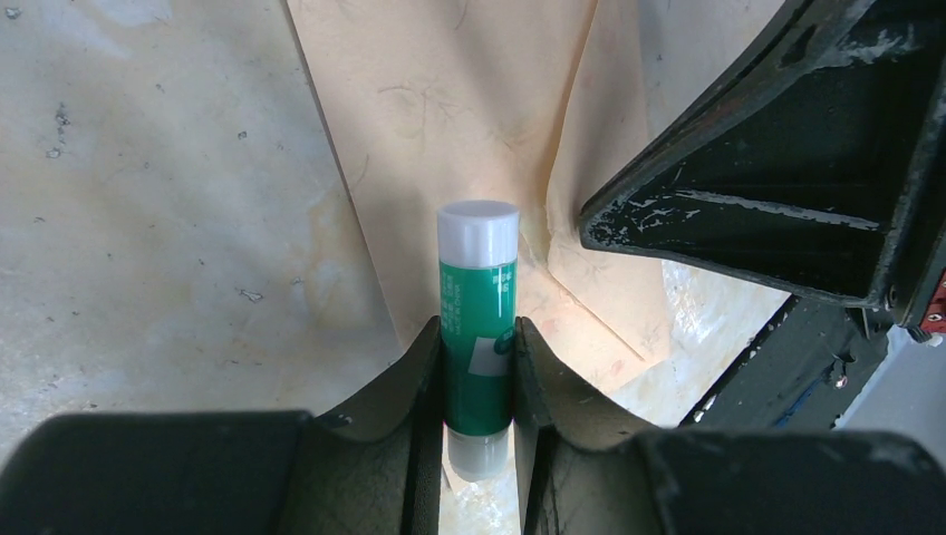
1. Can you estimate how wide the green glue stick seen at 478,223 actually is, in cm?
1.7
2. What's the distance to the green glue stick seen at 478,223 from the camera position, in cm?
10.8
